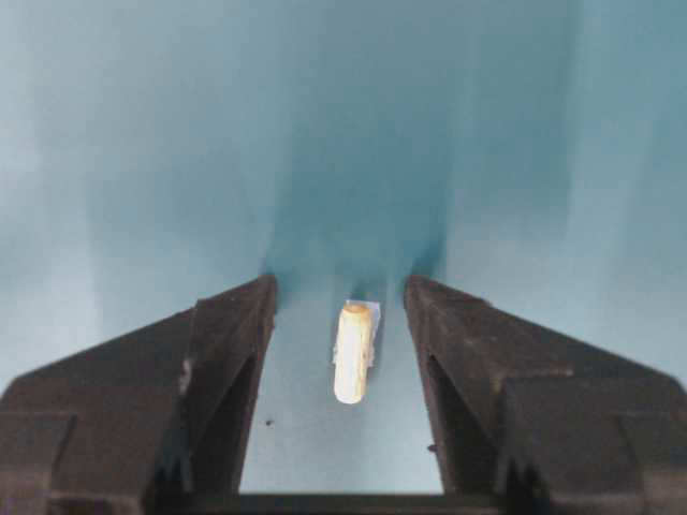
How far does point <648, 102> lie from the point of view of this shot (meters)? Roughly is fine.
Approximately 0.15 meters.
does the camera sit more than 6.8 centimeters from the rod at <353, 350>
yep
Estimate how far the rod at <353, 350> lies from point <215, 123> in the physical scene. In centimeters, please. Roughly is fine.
About 6 centimeters, straight-line.
